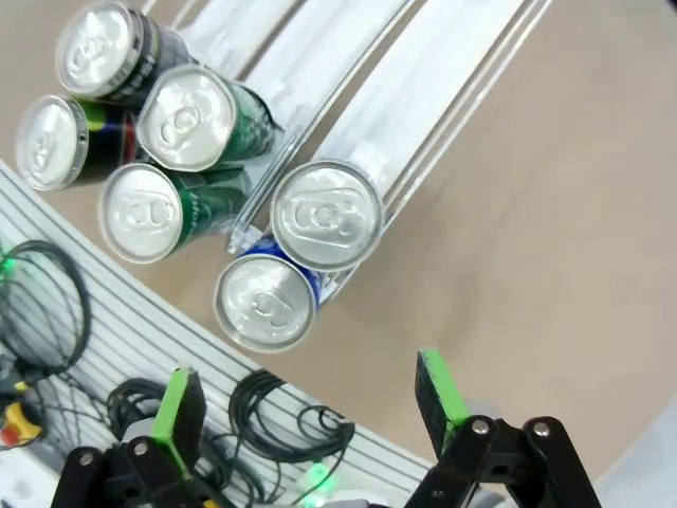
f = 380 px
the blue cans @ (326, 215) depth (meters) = 0.165
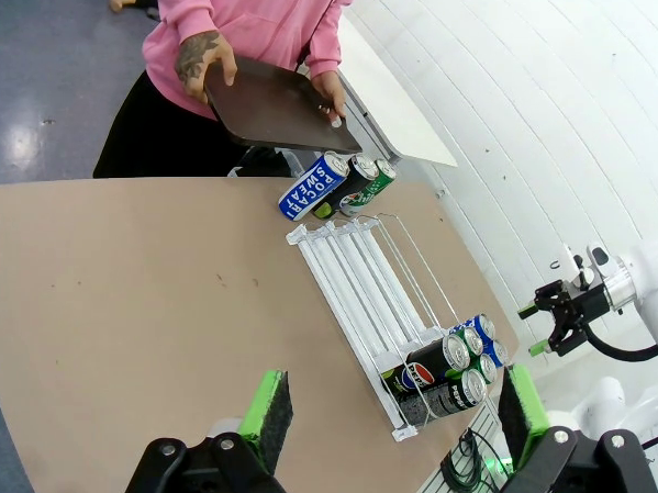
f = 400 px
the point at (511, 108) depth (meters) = 1.802
